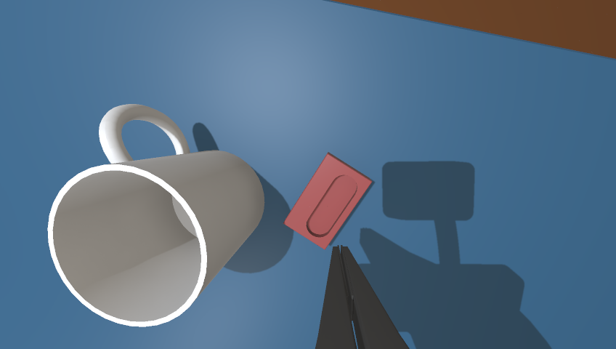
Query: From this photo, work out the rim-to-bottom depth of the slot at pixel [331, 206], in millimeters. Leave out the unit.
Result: 6
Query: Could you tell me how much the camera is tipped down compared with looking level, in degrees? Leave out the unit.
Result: 79
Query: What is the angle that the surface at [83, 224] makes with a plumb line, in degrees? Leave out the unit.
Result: 0
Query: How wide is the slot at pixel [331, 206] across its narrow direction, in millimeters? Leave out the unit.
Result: 20
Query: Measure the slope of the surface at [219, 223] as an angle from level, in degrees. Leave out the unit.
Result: 90
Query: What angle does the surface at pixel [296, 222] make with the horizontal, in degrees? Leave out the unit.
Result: 0
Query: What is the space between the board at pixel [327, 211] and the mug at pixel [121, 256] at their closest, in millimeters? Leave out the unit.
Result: 21
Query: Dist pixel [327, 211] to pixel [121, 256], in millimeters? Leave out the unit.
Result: 149
